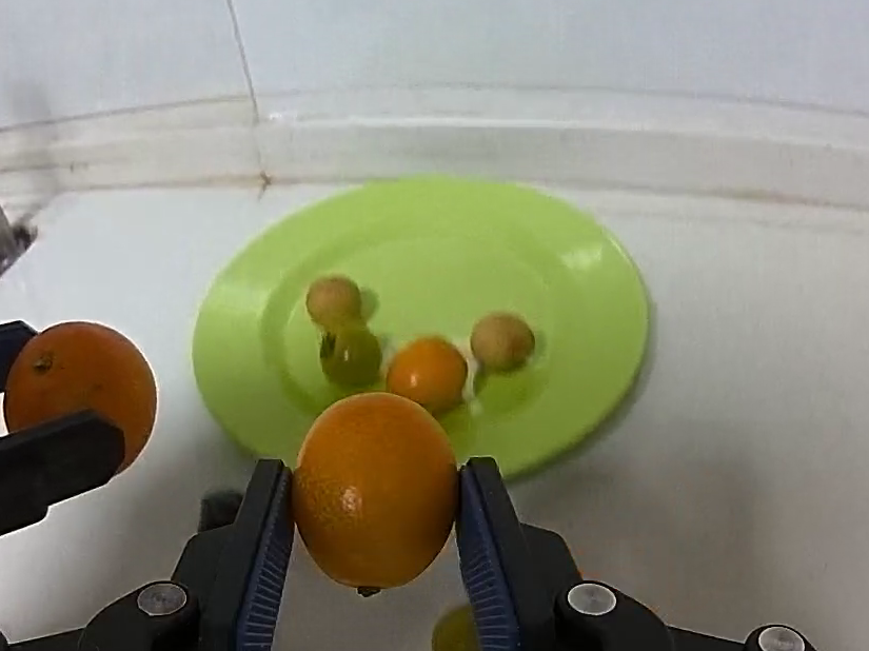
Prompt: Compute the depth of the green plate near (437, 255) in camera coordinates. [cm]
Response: Maybe 34.6 cm.

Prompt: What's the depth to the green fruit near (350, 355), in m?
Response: 0.271 m, roughly.

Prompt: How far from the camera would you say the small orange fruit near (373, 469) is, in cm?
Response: I'd estimate 10.5 cm.

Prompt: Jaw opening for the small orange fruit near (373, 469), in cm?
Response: I'd put it at 2.8 cm.

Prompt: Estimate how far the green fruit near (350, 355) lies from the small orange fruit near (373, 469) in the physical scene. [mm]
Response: Looks like 167 mm.

